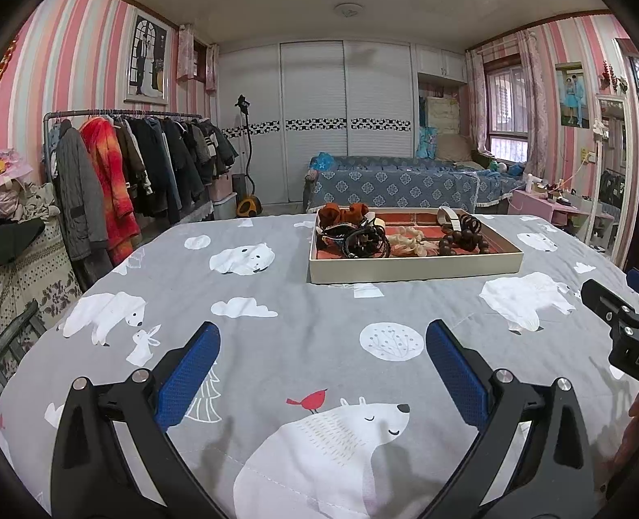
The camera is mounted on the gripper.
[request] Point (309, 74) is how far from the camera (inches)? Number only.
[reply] 111.9
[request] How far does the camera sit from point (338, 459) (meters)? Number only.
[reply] 0.123
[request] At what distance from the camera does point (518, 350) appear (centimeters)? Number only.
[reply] 17.7
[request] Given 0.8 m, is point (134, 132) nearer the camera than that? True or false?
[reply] False.
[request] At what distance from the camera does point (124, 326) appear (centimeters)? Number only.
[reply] 23.1
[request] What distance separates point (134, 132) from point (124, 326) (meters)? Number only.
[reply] 1.519
